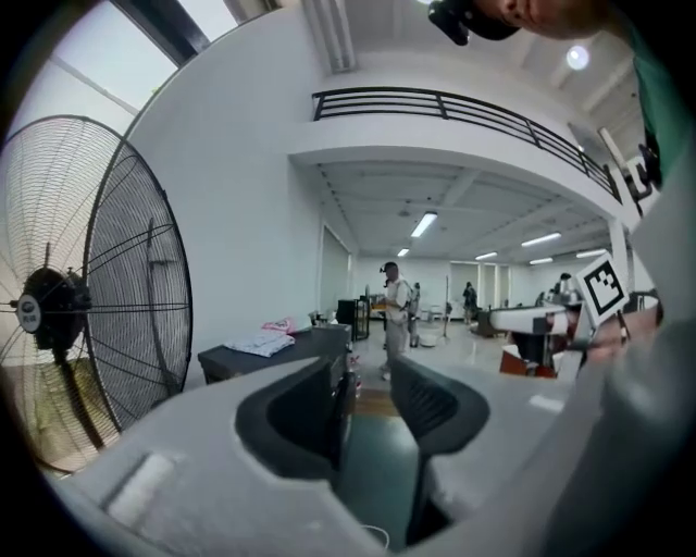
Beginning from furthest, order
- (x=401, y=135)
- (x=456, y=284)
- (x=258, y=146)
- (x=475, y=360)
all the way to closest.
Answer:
(x=456, y=284), (x=475, y=360), (x=401, y=135), (x=258, y=146)

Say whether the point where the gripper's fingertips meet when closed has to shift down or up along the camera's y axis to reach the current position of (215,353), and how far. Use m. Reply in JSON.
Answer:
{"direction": "down", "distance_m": 0.262}

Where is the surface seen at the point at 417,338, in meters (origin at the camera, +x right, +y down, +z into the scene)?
(1.447, 1.485, 3.461)

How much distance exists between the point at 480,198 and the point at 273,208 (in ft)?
9.941

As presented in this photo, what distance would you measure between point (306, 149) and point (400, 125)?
0.951 m

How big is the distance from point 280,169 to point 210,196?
82.7 centimetres

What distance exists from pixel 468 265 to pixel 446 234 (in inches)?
62.59

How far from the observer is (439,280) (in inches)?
186.48

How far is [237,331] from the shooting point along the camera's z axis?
940mm

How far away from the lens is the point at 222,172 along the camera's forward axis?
727 millimetres

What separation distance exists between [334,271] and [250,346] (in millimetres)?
3402

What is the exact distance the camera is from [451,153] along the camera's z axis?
1.178 metres

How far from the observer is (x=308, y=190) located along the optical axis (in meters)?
1.951

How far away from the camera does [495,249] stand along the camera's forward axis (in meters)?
4.501

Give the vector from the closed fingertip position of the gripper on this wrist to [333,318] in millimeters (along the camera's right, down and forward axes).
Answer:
(-506, 1035, 3814)

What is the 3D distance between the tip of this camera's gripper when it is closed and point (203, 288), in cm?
101.0

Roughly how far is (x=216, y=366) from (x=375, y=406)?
5.384 ft

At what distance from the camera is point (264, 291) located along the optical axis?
1245 millimetres

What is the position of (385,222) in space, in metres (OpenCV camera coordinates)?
(0.738, -1.196, 3.664)

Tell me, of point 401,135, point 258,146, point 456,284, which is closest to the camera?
point 258,146

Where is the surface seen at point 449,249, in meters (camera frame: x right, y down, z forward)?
(3.131, -0.794, 4.876)

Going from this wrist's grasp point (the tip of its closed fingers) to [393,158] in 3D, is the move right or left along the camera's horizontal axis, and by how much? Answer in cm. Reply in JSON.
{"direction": "right", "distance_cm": 37.9}

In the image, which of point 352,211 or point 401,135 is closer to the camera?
point 401,135

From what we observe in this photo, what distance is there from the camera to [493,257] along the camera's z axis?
14.407ft

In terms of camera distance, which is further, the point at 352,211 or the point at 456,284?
the point at 456,284

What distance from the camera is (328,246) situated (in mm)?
3482

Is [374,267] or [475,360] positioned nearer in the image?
[475,360]
